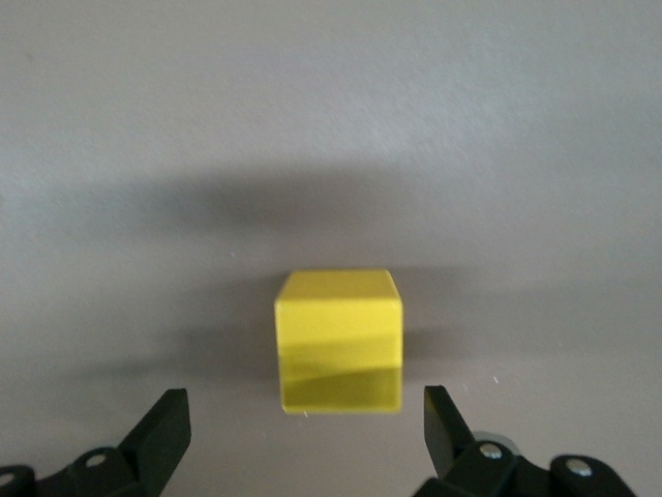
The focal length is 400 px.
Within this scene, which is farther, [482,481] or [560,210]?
[560,210]

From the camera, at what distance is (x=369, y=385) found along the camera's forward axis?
170mm

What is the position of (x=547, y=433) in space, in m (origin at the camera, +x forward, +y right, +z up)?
(0.222, 0.120, -0.103)

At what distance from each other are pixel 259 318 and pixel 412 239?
9.1 cm

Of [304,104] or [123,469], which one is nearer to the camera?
[123,469]

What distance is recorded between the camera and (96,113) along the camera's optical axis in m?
0.195

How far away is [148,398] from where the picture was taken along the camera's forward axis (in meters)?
0.226

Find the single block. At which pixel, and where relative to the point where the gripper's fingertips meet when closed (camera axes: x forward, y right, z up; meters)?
(339, 340), offset (0.004, 0.013, 0.022)

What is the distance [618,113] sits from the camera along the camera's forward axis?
188mm

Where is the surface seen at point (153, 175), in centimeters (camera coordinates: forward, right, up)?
(20.0, -9.0, 3.7)

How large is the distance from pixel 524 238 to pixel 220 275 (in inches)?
6.18

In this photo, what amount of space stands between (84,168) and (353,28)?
0.489 ft

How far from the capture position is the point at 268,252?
0.678 ft

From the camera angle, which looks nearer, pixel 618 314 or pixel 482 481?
pixel 482 481

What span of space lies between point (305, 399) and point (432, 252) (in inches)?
3.72

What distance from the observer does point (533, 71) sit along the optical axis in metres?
0.185

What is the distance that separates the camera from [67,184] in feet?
0.664

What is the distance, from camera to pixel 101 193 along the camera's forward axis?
7.99 inches
